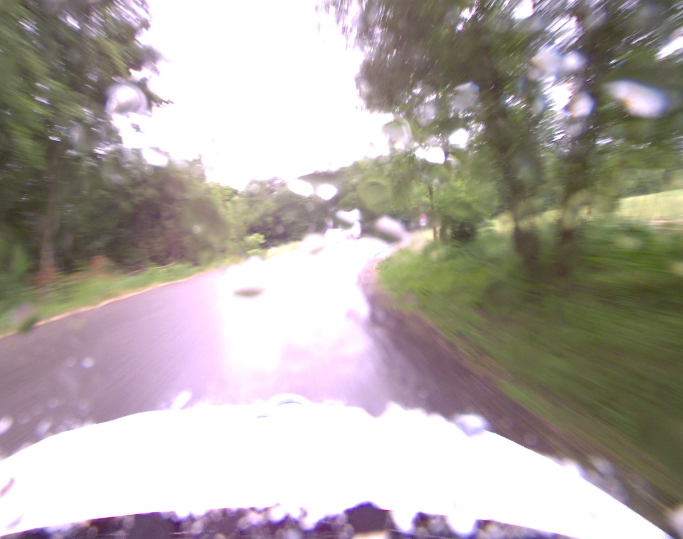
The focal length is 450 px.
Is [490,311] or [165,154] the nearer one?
[490,311]

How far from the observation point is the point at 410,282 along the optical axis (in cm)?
1295

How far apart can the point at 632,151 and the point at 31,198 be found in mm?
22897

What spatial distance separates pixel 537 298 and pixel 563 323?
1.86 metres

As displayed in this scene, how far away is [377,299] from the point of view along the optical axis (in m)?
11.2

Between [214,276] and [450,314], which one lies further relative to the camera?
[214,276]

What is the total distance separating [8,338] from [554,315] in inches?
324

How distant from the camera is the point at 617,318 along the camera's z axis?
6.24 m

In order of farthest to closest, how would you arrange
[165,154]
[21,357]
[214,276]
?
[165,154]
[214,276]
[21,357]

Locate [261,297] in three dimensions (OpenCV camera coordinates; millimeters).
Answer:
(-2021, 687, 10798)

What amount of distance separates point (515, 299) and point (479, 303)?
0.81 m

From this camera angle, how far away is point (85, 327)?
6.82 m

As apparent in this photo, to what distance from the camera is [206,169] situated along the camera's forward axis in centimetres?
3186

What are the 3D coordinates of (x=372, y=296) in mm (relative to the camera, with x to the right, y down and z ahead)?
(685, 639, 11640)

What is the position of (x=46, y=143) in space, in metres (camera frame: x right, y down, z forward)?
(-10.92, -4.56, 14.56)

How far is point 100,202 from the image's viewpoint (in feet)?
63.0

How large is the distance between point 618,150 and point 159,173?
2029 cm

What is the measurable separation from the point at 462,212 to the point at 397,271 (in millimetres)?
2830

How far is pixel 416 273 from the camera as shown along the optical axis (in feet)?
43.8

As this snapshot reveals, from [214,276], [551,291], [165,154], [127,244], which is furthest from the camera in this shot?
[127,244]

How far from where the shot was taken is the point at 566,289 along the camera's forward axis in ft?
25.0

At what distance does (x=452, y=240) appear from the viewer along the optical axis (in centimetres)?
1574

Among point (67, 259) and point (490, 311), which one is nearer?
point (490, 311)
